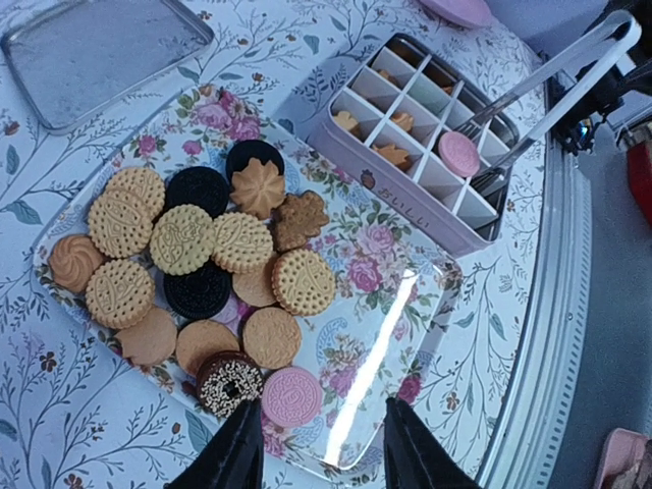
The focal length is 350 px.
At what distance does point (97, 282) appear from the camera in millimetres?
194

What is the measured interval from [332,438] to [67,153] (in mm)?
305

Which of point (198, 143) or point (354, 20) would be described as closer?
point (198, 143)

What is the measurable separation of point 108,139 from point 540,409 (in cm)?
50.4

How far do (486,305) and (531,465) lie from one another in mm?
199

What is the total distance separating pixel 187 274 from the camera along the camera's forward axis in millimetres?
217

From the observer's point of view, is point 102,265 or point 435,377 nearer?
point 102,265

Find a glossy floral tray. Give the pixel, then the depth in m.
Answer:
(387,307), 0.276 m

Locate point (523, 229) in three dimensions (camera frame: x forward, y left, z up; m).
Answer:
(0.372, -0.241, 0.012)

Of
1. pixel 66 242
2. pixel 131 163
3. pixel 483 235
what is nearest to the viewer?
pixel 66 242

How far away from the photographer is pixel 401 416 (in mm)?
80

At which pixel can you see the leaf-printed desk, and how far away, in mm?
(61, 408), 173 mm

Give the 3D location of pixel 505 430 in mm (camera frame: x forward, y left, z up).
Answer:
(284, -186, -194)

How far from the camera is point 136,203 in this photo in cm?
20.5

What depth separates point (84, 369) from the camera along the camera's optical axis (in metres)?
0.188

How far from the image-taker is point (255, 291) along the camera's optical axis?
0.234m

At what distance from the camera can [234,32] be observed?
315 millimetres

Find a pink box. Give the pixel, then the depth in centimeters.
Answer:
[409,195], 26.6 centimeters

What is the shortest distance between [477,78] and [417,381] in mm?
425

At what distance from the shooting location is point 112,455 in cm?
17.6
